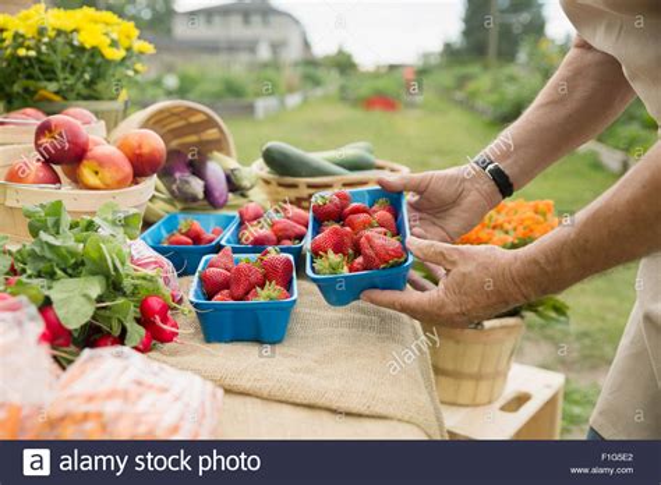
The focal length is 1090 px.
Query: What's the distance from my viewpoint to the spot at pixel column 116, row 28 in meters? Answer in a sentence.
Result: The distance between the lens and the spot at pixel column 116, row 28 is 2.08 meters.
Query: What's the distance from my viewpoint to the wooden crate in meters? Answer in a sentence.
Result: The distance between the lens and the wooden crate is 2.16 meters.
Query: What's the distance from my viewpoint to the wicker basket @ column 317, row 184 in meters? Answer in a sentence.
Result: The distance between the lens and the wicker basket @ column 317, row 184 is 1.94 meters.
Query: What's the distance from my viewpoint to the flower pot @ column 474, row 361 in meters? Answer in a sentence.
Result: The distance between the lens and the flower pot @ column 474, row 361 is 2.01 meters.
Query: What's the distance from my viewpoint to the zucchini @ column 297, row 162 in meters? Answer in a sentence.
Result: The distance between the lens and the zucchini @ column 297, row 162 is 1.97 meters.
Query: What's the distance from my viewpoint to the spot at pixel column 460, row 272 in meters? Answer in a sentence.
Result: The distance between the lens and the spot at pixel column 460, row 272 is 1.47 meters.
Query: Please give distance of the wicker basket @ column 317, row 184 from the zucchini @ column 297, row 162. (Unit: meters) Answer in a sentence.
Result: A string stretched from the wicker basket @ column 317, row 184 to the zucchini @ column 297, row 162 would measure 0.06 meters.
